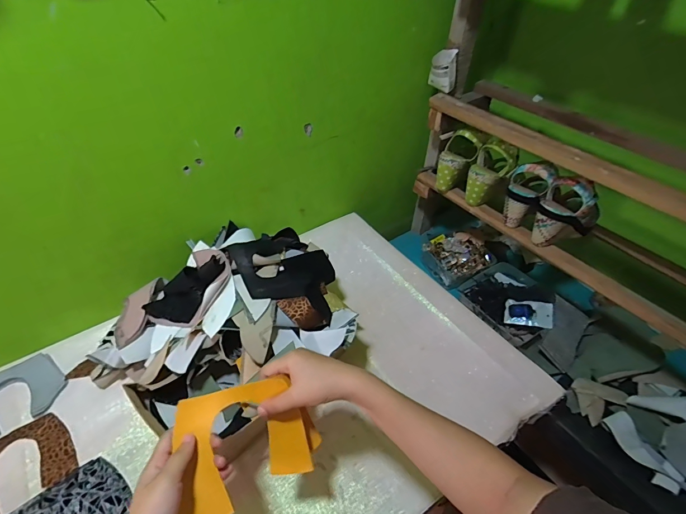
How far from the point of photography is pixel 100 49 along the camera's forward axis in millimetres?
478

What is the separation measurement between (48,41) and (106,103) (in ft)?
0.292

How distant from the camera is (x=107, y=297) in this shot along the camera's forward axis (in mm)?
705

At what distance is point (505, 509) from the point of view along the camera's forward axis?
344 mm

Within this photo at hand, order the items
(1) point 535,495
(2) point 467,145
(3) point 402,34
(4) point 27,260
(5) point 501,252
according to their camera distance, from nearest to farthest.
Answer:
(1) point 535,495, (4) point 27,260, (3) point 402,34, (2) point 467,145, (5) point 501,252

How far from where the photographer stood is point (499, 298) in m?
0.882

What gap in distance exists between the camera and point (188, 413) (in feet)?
1.275

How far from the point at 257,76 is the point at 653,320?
801mm

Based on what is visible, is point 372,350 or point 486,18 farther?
point 486,18

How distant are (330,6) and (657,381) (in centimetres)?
96.0

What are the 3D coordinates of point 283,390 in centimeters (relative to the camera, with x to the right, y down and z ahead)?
(-6.8, 15.1, 40.9)

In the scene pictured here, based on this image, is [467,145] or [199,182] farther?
[467,145]

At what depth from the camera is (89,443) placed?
56.5 cm

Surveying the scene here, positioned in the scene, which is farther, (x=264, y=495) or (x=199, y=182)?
(x=199, y=182)

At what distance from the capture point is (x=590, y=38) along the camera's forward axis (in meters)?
0.771

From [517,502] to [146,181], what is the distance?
26.37 inches

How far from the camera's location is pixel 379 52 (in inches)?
29.28

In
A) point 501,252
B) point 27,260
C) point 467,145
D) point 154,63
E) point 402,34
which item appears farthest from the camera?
point 501,252

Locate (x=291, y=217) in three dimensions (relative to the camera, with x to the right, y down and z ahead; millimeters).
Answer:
(-125, -95, 868)

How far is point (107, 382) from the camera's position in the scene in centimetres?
62.8

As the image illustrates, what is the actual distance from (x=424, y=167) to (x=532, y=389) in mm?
612

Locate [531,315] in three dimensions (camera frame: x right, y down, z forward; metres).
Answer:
(0.426, 0.132, 0.817)

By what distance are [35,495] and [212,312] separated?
341 mm
